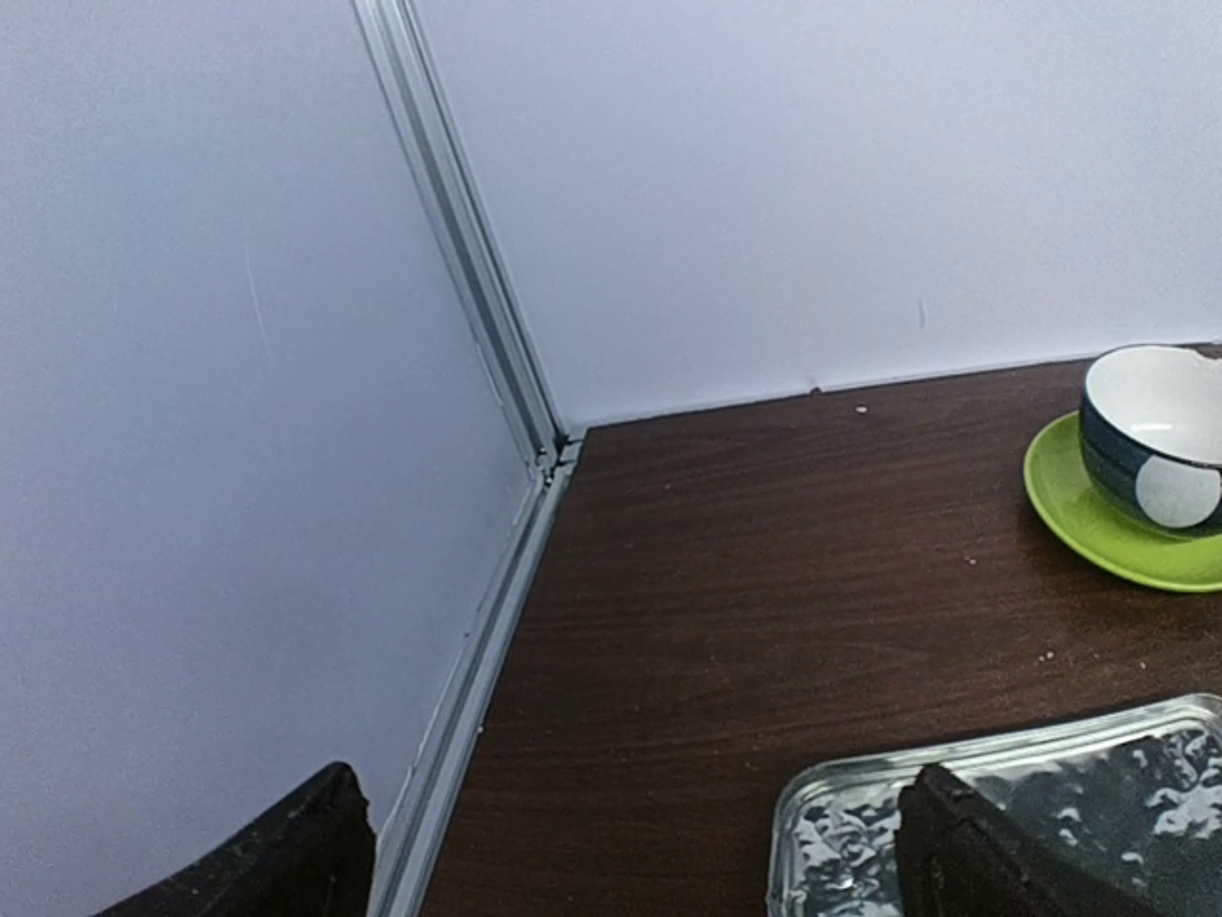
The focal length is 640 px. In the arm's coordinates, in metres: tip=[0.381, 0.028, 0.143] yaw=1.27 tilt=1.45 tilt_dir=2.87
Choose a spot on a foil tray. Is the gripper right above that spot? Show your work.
Foil tray: at (1117, 788)
Spot straight below the gripper: below the picture
Error right in the picture: about 0.146 m
Error up in the picture: about 0.033 m
Picture right, in the arm's axes = (cos(yaw), sin(yaw)) = (cos(1.27), sin(1.27)) = (0.296, 0.955)
Picture up, in the arm's axes = (-sin(yaw), cos(yaw)) = (-0.955, 0.296)
Move = error right * picture right + error up * picture up = 0.146 * (0.296, 0.955) + 0.033 * (-0.955, 0.296) = (0.012, 0.149) m
New position = tip + move = (0.381, 0.028) + (0.012, 0.149) = (0.393, 0.177) m
Length of the move = sqrt(0.012^2 + 0.149^2) = 0.149 m
Lined up (within 0.02 m)? 0.149 >= 0.02, so no
